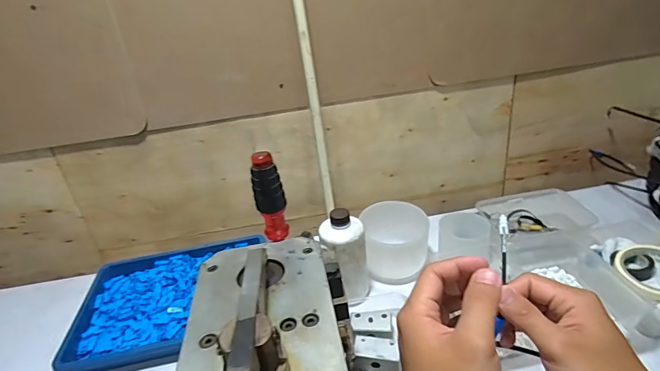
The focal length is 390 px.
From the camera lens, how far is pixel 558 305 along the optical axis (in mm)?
319

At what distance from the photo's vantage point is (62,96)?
743 millimetres

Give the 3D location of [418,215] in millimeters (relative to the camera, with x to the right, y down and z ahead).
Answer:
(156, 53, 691)

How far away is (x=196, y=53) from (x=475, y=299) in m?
0.695

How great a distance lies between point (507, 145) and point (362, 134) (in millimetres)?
366

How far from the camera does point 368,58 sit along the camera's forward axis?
79.9 centimetres

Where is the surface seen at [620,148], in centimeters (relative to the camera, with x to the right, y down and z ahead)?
(73.9, -9.4, 99.1)

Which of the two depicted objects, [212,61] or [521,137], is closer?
[212,61]

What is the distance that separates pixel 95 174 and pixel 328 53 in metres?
0.544

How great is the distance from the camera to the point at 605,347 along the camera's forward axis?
28.7cm

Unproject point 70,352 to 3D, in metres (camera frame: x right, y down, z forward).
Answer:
(-0.393, 0.254, 0.590)

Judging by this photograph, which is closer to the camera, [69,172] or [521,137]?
[69,172]

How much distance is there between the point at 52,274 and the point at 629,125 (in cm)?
141.0

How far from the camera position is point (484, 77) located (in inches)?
33.73

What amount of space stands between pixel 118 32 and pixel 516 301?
76.3 cm

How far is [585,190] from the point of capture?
0.893 metres

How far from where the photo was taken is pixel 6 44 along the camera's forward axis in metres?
0.693

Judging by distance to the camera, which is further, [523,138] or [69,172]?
[523,138]

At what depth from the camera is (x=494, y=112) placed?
35.54 inches

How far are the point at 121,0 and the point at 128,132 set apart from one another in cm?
24.4

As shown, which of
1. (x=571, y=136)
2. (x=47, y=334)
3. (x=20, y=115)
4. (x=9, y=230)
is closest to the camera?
(x=47, y=334)

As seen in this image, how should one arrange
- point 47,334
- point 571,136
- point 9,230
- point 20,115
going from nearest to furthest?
1. point 47,334
2. point 20,115
3. point 9,230
4. point 571,136

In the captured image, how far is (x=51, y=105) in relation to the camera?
747 mm
